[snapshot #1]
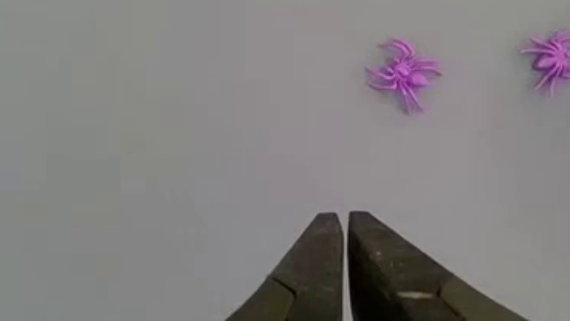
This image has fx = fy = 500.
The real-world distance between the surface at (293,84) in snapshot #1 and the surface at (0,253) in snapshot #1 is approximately 132 mm.
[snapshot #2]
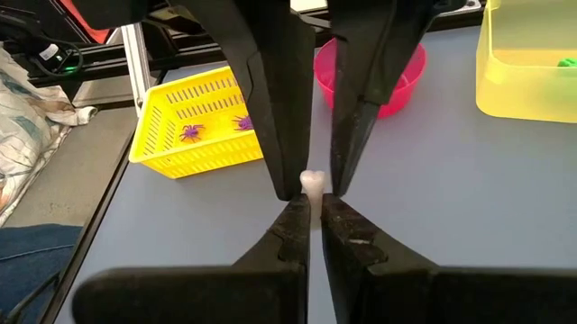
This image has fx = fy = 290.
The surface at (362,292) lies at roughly 63 mm from the camera.
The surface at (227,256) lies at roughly 268 mm from the camera.
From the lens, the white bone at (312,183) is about 103 mm away.
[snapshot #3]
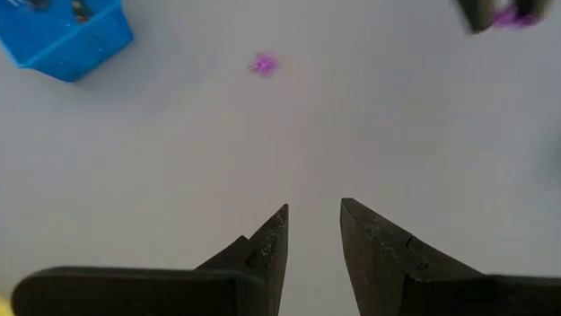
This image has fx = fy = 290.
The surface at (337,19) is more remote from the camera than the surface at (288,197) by 53 mm.
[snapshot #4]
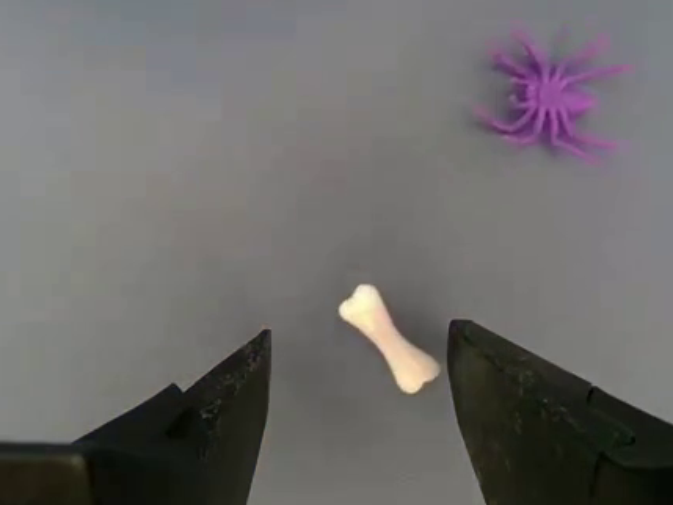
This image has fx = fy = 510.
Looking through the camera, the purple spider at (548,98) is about 113 mm away.
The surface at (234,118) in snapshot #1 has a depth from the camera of 206 mm.
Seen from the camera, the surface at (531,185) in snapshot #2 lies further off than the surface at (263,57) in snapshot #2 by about 149 mm.
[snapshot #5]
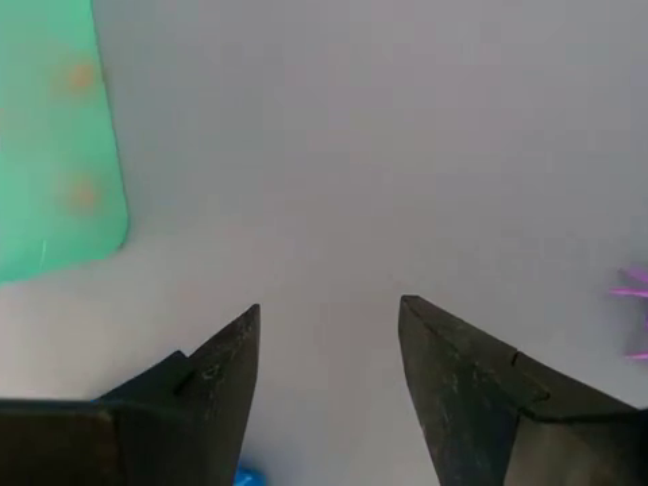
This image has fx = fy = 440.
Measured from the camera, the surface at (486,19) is 128 mm away.
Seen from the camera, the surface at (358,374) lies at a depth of 155 mm.
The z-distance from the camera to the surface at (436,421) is 86 mm.
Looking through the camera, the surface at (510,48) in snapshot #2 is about 332 mm away.
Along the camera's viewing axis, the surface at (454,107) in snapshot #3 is 302 mm out.
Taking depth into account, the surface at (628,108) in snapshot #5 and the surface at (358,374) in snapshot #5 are 111 mm apart.
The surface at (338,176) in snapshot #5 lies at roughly 151 mm from the camera.
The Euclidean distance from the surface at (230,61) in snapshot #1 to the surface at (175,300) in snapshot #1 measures 99 mm.
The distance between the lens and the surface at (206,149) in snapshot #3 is 295 mm.
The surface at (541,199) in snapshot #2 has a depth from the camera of 236 mm.
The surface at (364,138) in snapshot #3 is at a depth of 295 mm.
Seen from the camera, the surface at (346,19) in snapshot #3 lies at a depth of 334 mm.
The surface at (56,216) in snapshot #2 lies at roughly 1334 mm from the camera.
